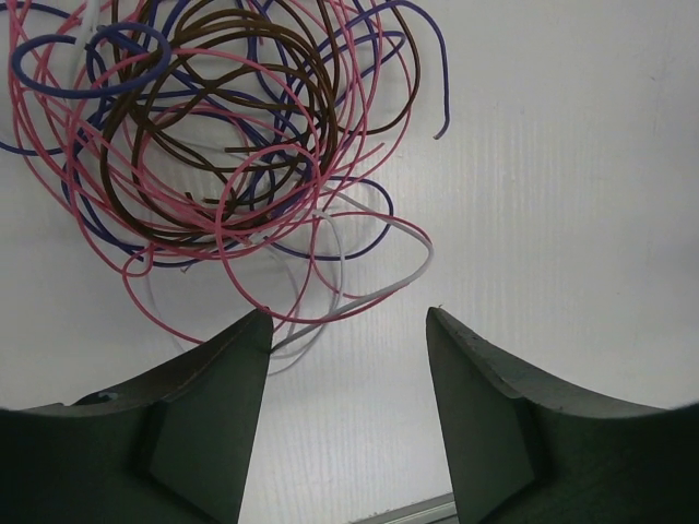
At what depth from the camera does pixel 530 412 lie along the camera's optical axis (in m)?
0.063

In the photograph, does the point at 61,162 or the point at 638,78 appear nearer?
the point at 61,162

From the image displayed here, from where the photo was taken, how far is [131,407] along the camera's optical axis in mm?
63

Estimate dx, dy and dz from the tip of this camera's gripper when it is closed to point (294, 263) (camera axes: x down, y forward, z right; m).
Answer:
(-0.019, 0.041, -0.024)

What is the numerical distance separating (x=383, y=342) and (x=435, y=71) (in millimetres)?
129

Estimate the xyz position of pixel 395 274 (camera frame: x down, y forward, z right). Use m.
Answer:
(0.003, 0.207, 0.021)

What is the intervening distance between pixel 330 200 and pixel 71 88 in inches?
4.08

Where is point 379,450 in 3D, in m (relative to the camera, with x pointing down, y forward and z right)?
(0.096, 0.225, 0.014)

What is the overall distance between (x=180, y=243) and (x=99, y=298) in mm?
41

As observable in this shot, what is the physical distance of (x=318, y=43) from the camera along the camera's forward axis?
0.575 feet

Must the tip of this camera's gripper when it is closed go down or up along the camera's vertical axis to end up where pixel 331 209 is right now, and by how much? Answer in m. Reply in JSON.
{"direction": "up", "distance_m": 0.044}

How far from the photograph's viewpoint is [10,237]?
0.156 m

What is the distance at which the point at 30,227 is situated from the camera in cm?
15.7

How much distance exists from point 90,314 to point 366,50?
0.157 m

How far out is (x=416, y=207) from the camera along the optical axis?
20.3 centimetres

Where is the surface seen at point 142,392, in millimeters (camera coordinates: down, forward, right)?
(22, 76, -37)

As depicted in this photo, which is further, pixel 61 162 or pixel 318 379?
pixel 318 379

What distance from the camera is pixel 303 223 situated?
0.615ft

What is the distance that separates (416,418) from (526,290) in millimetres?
91

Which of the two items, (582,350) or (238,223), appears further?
(582,350)

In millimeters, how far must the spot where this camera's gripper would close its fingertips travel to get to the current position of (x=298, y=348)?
58

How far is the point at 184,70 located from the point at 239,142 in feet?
0.105

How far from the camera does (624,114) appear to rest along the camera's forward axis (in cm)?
23.1

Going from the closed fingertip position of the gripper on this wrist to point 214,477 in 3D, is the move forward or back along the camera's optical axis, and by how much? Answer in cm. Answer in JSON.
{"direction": "back", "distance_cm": 6.2}

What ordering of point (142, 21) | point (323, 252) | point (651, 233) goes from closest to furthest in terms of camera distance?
1. point (142, 21)
2. point (323, 252)
3. point (651, 233)

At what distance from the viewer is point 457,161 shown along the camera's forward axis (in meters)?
0.205

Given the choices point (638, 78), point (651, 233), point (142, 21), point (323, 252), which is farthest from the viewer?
point (651, 233)
